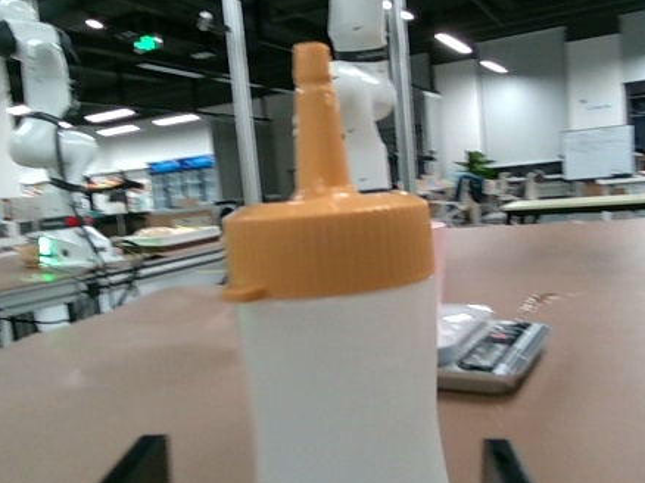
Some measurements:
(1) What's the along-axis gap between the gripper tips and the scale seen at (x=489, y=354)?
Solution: about 11.0 in
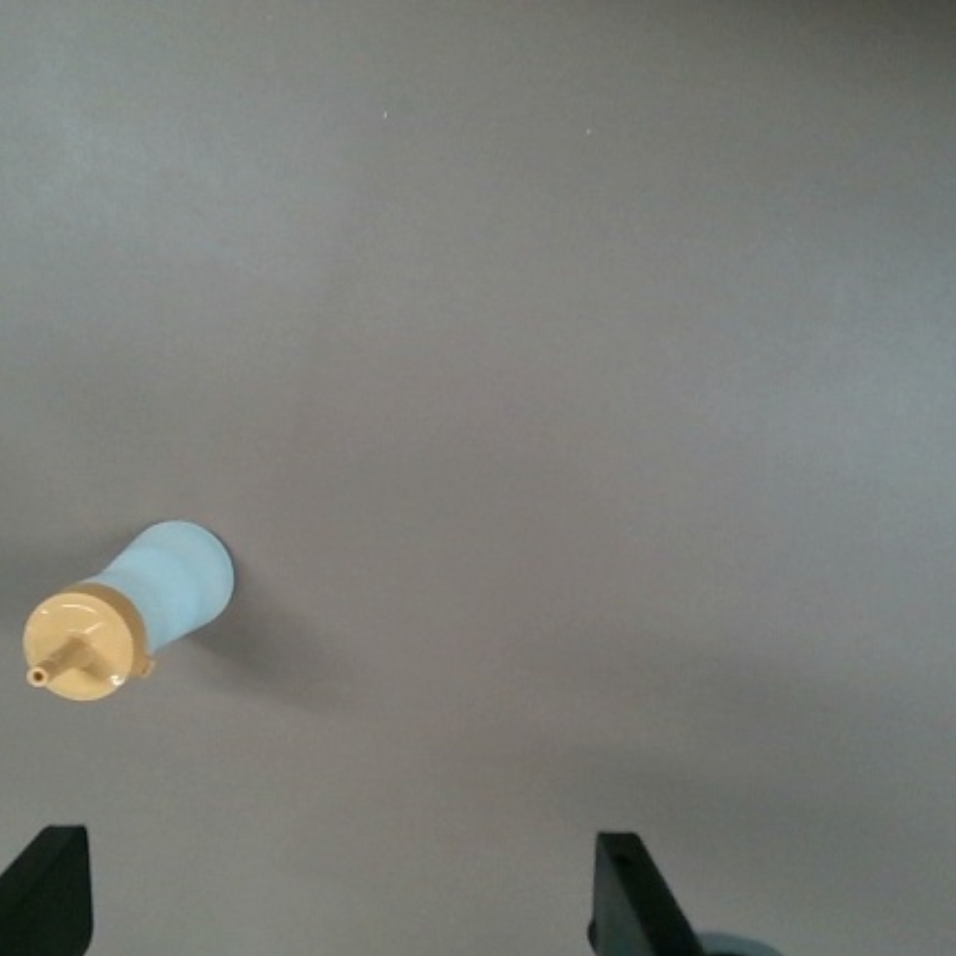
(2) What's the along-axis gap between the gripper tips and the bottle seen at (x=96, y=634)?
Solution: about 9.1 in
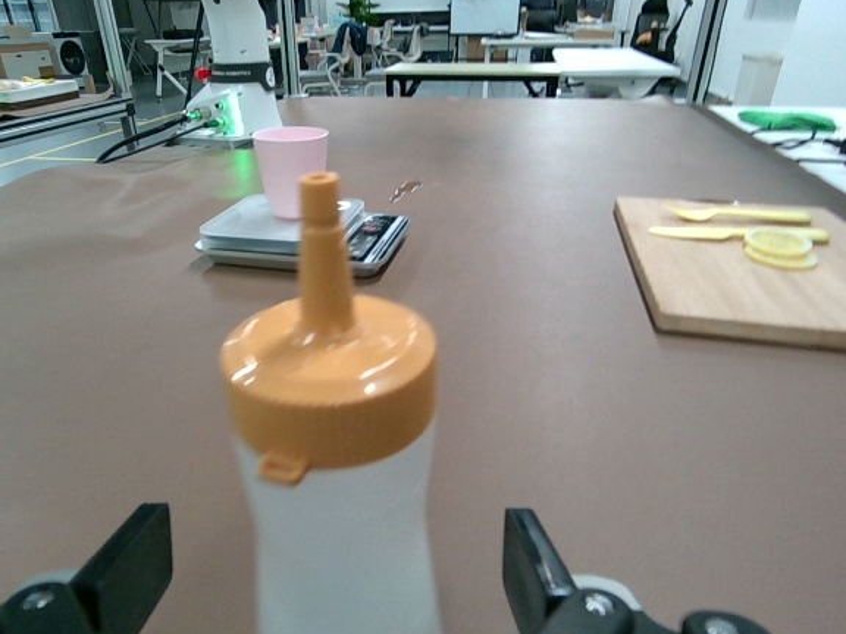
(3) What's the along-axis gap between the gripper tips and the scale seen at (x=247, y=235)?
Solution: about 16.1 in
